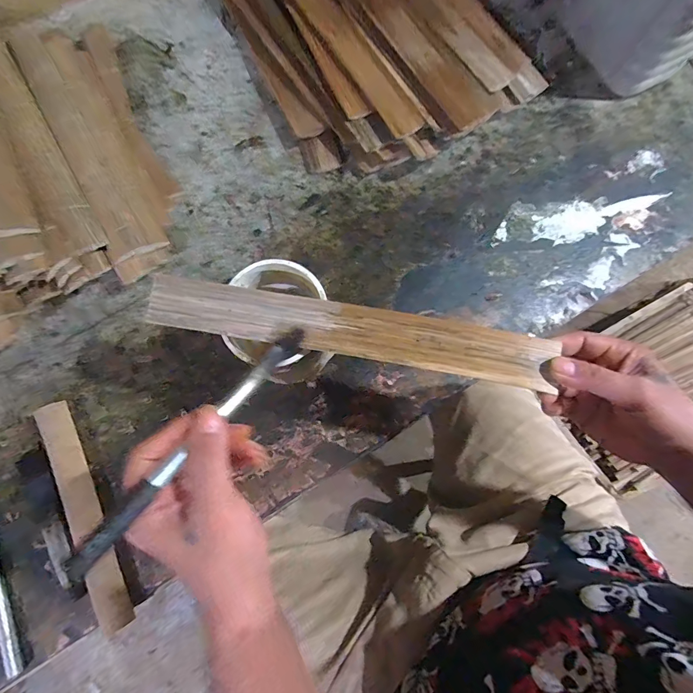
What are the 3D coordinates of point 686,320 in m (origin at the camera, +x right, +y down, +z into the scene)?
(0.755, -0.058, 0.859)

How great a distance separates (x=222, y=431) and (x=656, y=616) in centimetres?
29.9

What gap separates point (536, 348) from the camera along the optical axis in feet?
1.039

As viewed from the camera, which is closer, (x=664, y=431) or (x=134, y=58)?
(x=664, y=431)

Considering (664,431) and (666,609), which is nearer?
(666,609)

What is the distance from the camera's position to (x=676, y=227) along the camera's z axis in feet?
1.565

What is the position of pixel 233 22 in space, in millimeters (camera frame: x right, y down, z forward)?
(-155, -444, 530)

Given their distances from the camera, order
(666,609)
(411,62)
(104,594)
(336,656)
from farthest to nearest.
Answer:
(411,62), (336,656), (104,594), (666,609)

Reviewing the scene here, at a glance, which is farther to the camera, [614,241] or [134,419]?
[614,241]

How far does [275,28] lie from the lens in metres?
0.500

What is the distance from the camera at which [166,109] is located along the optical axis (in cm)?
51.3

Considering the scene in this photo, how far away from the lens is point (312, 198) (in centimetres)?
49.1

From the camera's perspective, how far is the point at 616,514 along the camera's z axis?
1.468 feet

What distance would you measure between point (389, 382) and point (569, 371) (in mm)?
185

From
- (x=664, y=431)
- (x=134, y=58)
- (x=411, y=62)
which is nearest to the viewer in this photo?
(x=664, y=431)

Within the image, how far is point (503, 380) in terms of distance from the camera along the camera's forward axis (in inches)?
12.23

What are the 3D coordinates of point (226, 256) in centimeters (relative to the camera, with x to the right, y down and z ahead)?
(-14.6, -10.9, 47.0)

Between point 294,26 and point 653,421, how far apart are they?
58.4 centimetres

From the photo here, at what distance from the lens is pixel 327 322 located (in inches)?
12.73

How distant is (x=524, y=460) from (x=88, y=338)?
21.37 inches

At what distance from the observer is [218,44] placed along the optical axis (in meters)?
0.535

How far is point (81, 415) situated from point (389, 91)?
1.678 feet

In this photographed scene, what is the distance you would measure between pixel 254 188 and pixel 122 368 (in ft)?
0.883
